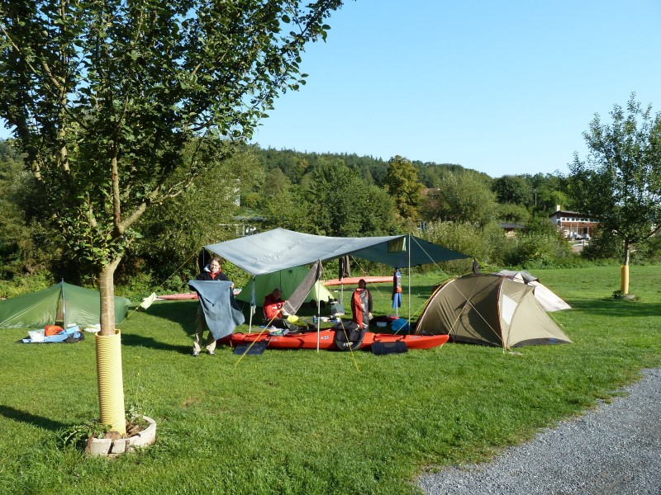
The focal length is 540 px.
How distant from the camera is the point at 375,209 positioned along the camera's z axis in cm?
4109

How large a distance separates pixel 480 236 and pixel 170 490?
3453 centimetres

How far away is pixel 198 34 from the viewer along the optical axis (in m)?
5.11

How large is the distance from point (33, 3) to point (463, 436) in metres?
5.57

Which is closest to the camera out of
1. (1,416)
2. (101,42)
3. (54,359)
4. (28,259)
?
(101,42)

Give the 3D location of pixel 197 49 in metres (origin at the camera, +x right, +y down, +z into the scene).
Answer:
(-1.27, -1.88, 5.12)

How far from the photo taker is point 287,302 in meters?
10.3

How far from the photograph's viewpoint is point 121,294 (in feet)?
78.8

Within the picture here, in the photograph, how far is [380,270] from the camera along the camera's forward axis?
106 ft

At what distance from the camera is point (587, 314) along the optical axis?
14.6 m

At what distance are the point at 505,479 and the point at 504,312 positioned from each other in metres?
6.12

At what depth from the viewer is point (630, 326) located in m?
12.6

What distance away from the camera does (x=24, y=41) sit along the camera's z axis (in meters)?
4.45

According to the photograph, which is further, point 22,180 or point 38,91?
point 22,180

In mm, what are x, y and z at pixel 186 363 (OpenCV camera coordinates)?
(-2438, 1963, 9102)

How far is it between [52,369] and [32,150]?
17.0 feet

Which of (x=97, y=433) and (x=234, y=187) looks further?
(x=234, y=187)

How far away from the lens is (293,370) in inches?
333

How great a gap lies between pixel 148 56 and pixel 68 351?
7442 millimetres

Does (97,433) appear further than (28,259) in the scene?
No

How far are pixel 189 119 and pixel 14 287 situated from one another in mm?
22594

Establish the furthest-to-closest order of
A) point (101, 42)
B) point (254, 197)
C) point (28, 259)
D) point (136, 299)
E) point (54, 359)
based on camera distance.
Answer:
point (254, 197) → point (28, 259) → point (136, 299) → point (54, 359) → point (101, 42)

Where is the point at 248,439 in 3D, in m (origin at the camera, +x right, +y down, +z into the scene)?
(-0.82, 1.91, 5.35)
